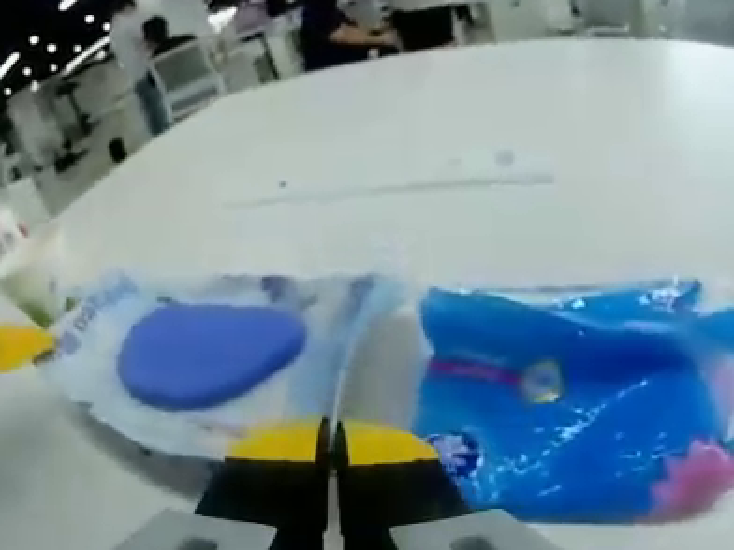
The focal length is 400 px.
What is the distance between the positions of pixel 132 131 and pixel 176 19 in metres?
1.372

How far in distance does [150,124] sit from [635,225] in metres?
3.448

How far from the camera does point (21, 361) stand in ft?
0.505

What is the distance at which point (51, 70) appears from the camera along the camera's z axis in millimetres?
3196

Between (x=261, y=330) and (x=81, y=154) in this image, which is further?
(x=81, y=154)

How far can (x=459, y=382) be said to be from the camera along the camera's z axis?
5.27 inches

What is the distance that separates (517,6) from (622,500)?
2.862m

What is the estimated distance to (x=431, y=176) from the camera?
0.295 m

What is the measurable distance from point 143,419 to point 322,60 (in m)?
2.324

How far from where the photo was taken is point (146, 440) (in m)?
0.148

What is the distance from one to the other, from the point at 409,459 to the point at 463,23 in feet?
9.420

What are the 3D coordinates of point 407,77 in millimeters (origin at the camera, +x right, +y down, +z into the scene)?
(70, -315, 581)

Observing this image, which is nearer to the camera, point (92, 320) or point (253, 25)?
point (92, 320)

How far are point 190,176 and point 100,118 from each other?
4442 mm

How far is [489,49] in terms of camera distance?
2.129 feet

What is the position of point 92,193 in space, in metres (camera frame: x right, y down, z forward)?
(-0.482, -0.138, 0.571)

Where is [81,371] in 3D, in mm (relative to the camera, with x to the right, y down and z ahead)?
(-164, 60, 183)

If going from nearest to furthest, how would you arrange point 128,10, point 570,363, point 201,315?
point 570,363
point 201,315
point 128,10

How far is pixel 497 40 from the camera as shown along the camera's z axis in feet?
7.422

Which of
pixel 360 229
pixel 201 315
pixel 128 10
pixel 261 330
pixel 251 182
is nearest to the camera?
pixel 261 330

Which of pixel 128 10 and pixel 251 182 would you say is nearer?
pixel 251 182

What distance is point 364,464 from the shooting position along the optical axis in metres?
0.086

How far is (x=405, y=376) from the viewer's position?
0.164m
